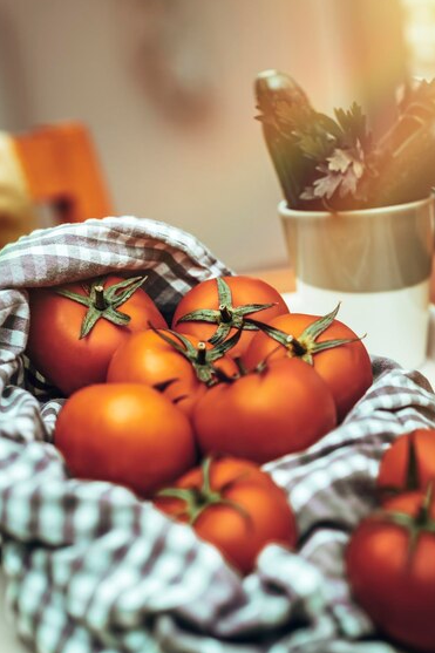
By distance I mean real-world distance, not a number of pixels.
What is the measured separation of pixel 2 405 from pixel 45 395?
0.21 feet

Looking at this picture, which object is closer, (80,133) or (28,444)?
(28,444)

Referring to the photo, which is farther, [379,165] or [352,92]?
[352,92]

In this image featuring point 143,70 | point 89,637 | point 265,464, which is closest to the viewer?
point 89,637

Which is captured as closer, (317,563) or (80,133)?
(317,563)

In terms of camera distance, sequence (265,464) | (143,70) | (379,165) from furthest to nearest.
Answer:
(143,70)
(379,165)
(265,464)

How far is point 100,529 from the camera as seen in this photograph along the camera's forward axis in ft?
1.10

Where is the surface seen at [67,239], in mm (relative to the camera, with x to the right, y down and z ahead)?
(-93, -54, 497)

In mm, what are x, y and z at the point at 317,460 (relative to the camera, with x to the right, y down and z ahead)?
(47, 63, 377)

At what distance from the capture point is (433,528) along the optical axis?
0.95ft

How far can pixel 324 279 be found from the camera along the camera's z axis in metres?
0.64

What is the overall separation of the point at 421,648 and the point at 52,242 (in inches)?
12.6

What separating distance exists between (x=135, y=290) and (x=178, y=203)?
1.50m

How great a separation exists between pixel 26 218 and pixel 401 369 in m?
0.76

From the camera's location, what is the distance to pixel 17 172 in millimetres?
1089

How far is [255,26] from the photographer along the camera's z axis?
190cm

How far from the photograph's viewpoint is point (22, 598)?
0.33m

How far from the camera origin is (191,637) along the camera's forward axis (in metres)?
0.29

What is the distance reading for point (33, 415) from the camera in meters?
0.42

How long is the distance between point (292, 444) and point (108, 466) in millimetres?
86

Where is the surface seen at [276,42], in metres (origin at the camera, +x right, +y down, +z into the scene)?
(0.14, -0.68, 1.92)

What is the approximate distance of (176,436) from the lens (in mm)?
363

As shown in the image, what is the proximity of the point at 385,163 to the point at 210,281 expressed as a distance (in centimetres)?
17
